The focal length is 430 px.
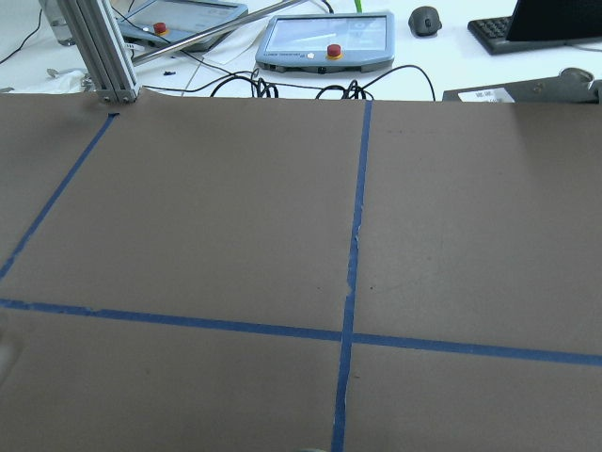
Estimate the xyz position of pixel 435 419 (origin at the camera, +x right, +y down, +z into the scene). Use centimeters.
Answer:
(11.1, 16.1, 36.0)

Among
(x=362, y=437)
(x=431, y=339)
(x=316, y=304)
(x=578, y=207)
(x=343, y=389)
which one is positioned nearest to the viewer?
(x=362, y=437)

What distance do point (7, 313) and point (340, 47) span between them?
2.446 ft

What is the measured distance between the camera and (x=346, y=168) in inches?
22.62

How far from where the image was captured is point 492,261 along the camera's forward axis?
0.46m

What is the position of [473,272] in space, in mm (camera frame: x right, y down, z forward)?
(178, 50, 453)

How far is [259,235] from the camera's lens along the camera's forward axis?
50.6 cm

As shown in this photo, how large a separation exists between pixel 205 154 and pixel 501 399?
462 millimetres

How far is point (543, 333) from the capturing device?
0.40 meters

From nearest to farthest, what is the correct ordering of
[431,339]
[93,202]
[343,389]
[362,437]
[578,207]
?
[362,437]
[343,389]
[431,339]
[578,207]
[93,202]

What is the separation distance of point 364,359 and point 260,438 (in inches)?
4.45

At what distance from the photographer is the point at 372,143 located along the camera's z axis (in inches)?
23.75

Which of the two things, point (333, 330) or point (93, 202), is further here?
point (93, 202)

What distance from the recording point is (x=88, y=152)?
0.63 meters

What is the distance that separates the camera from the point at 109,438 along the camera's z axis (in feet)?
1.20

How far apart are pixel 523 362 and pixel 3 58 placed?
1305 millimetres

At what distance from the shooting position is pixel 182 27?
3.481ft

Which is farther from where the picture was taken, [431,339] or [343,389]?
[431,339]

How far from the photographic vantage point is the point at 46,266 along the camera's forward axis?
1.624 ft

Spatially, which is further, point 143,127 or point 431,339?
point 143,127

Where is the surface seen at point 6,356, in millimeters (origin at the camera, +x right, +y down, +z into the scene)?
(-289, 129, 423)

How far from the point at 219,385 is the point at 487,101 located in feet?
1.98

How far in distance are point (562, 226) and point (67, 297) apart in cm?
54.9
